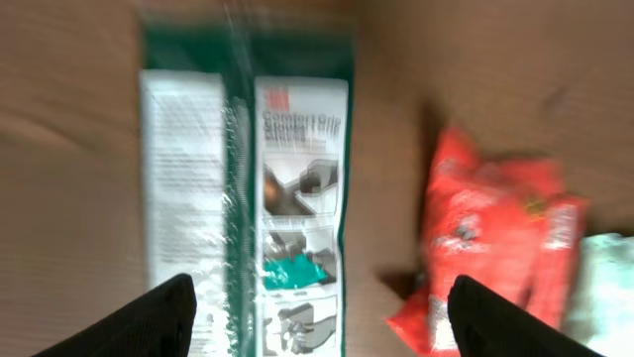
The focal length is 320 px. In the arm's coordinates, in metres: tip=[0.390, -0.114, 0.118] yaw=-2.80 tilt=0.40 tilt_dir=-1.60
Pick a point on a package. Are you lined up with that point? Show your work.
Package: at (248, 77)
Where the gripper would land: (291, 216)
Gap right in the image ≈ -0.027 m
Gap up in the image ≈ 0.087 m
Image right, in the arm's axes = (cos(yaw), sin(yaw)) = (cos(-2.80), sin(-2.80)) = (-0.942, -0.335)
Image up, in the arm's axes = (-sin(yaw), cos(yaw)) = (0.335, -0.942)
Move = gap right × image right + gap up × image up = -0.027 × (-0.942, -0.335) + 0.087 × (0.335, -0.942) = (0.055, -0.073) m
New position = tip + move = (0.390, -0.114) + (0.055, -0.073) = (0.445, -0.187) m
Distance to move = √(0.055² + (-0.073)²) = 0.091 m
Lined up (within 0.02 m)? 0.091 ≥ 0.02, so no
